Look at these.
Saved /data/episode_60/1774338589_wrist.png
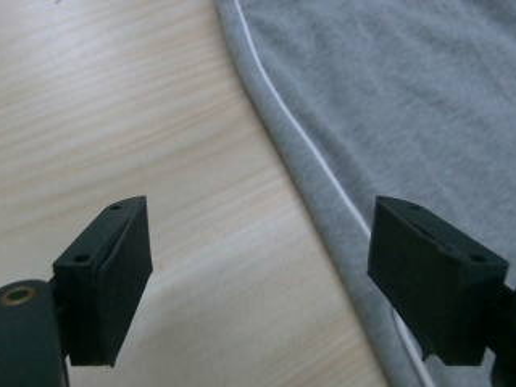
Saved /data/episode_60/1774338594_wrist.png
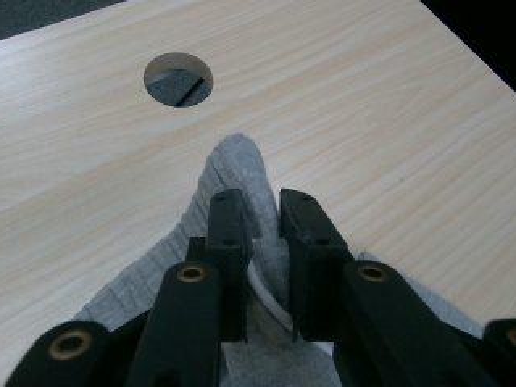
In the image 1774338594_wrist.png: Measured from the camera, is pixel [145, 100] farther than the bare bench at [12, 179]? Yes.
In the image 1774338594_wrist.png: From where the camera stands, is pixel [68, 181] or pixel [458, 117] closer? Pixel [68, 181].
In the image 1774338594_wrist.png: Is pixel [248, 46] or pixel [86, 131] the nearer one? Pixel [86, 131] is in front.
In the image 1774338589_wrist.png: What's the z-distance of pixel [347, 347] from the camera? The depth is 13.1 centimetres.
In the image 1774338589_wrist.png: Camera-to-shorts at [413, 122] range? About 19.1 centimetres.
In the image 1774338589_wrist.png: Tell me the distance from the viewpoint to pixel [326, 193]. Pixel [326, 193] sits about 16.2 centimetres away.
